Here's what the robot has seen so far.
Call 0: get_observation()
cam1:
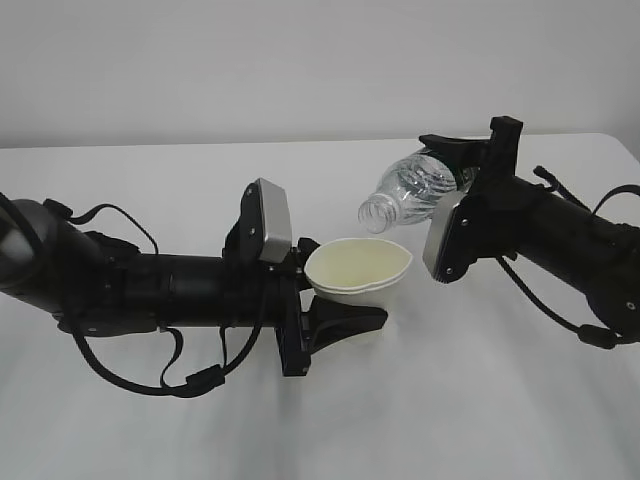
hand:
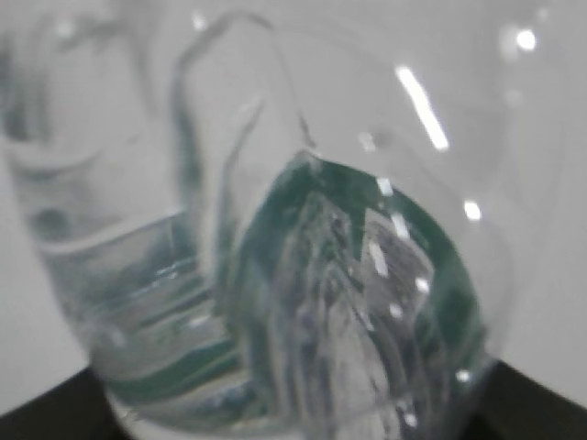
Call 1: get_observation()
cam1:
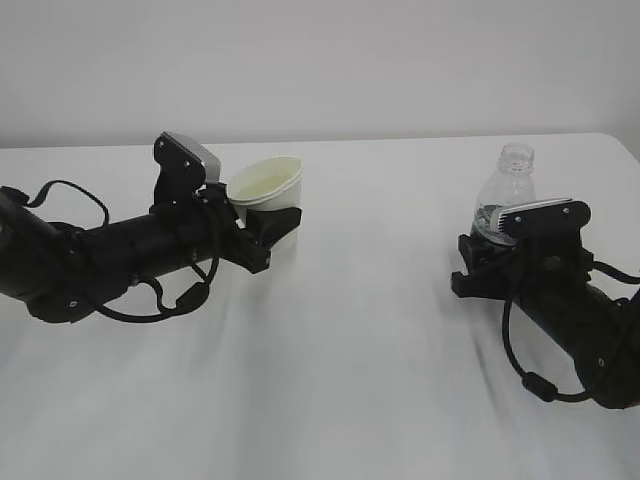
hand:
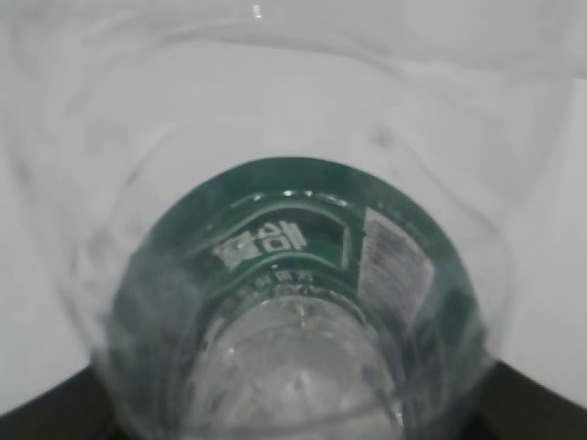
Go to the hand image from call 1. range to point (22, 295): 167 mm.
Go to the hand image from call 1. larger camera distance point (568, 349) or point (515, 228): Point (515, 228).
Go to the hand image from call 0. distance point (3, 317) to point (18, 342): 15 mm.
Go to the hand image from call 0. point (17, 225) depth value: 227 mm.
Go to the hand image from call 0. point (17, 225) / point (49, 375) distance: 77 mm.
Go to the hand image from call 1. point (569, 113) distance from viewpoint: 295 mm.
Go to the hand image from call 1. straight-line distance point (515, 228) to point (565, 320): 50 mm.
